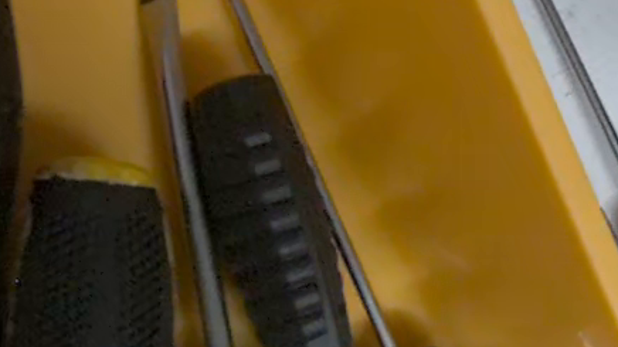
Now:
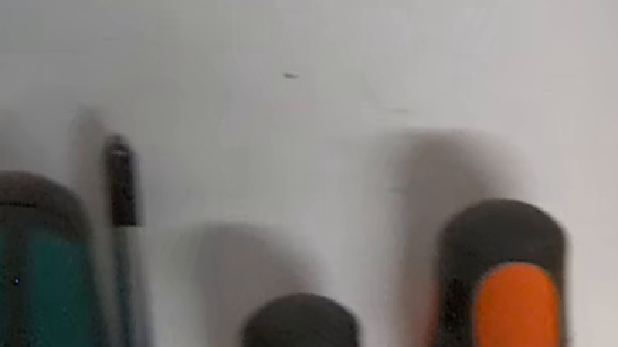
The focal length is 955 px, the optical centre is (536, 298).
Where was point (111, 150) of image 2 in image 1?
out of view
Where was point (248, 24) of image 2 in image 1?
out of view
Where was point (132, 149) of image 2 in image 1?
out of view
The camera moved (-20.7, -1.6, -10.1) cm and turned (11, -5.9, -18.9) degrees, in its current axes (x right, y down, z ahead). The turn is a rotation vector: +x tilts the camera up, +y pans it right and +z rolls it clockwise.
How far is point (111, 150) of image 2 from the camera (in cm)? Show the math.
Same point in image 1: out of view, so can't triangulate
Estimated depth ≈ 16.5 cm
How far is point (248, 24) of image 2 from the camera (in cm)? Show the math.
Same point in image 1: out of view, so can't triangulate
Estimated depth ≈ 18.3 cm
